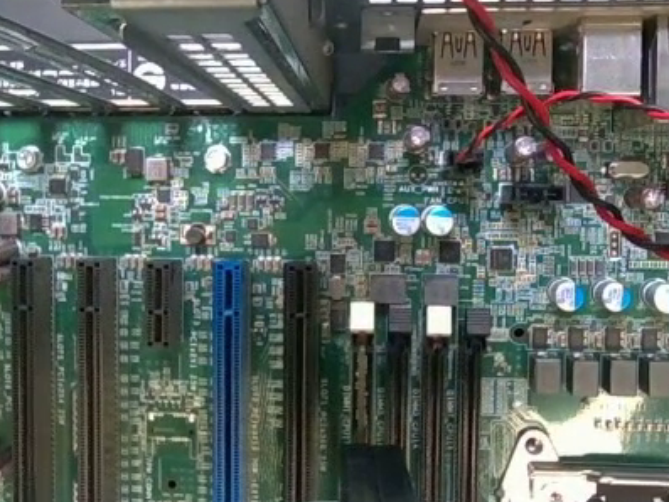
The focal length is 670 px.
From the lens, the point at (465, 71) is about seventeen centimetres away.
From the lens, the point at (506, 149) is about nineteen centimetres away.
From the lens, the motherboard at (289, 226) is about twenty centimetres away.
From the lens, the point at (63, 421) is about twenty centimetres away.
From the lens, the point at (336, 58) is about eighteen centimetres away.
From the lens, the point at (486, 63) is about eighteen centimetres away.
